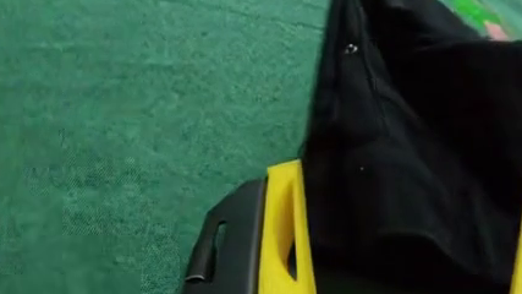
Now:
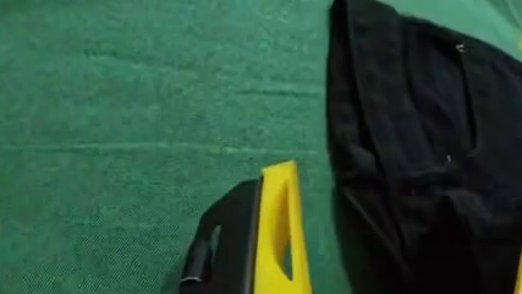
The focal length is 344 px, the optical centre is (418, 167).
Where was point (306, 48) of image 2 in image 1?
out of view
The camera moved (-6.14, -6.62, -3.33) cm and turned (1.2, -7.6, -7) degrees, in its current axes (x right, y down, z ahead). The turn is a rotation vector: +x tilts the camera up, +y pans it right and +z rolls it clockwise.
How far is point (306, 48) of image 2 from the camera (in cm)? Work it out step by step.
Match in image 1: out of view, so can't triangulate
Estimated depth ≈ 19.8 cm
